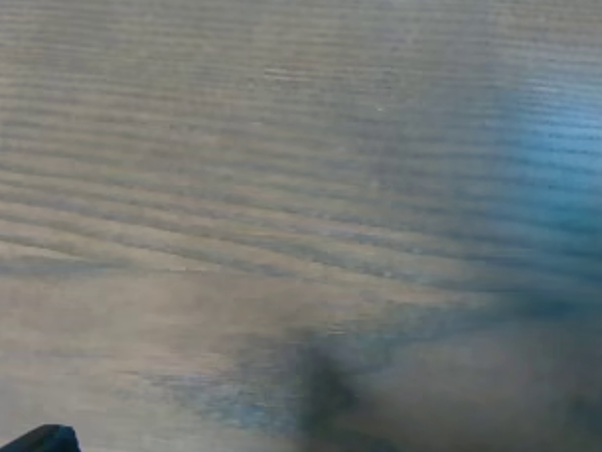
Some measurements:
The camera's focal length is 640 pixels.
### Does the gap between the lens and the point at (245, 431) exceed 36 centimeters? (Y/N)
N

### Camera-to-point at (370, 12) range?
24.6 centimeters

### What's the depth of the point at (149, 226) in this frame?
22.1 centimeters

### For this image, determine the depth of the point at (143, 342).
20.3 centimeters

